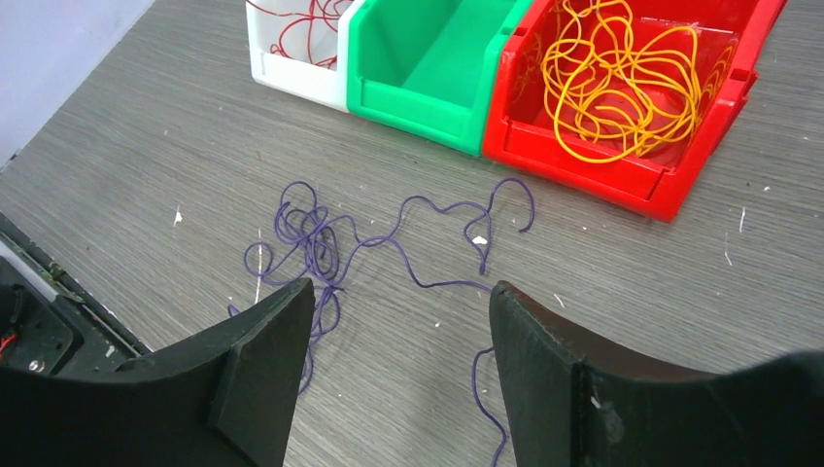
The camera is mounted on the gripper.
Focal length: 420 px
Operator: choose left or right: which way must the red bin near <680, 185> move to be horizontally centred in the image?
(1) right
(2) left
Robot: 2
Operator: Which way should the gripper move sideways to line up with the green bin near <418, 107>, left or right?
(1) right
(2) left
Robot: 1
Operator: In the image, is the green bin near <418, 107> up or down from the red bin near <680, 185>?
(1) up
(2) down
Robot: 1
